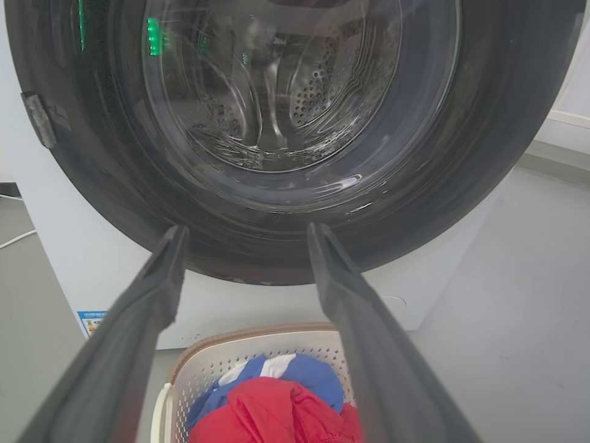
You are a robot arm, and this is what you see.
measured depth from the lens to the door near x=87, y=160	0.26 m.
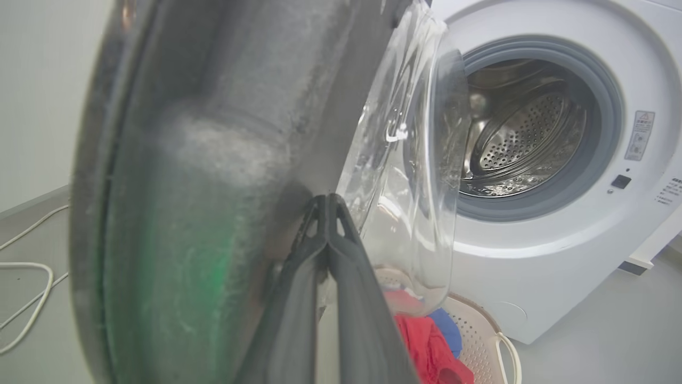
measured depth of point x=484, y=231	0.55 m.
